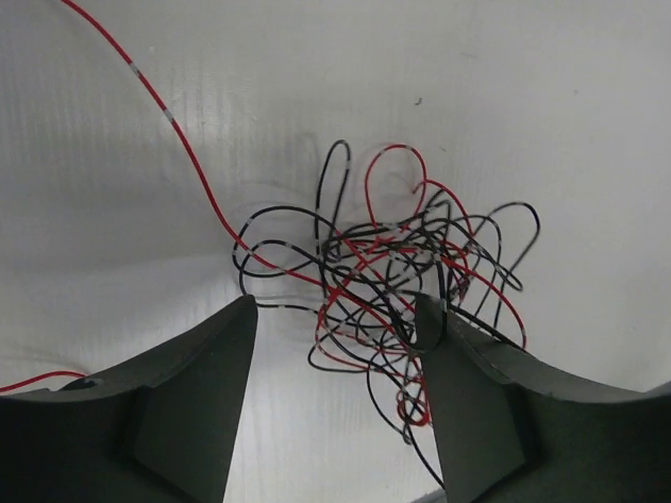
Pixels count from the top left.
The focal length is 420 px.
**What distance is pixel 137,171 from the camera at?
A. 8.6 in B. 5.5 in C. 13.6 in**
B

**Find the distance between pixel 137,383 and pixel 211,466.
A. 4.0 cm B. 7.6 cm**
A

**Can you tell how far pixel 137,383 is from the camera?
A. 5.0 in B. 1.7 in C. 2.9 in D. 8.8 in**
C

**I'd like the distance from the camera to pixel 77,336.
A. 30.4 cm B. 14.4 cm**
B

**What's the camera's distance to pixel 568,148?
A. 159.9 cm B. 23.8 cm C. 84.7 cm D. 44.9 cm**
B

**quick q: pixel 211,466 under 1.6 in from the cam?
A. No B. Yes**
A

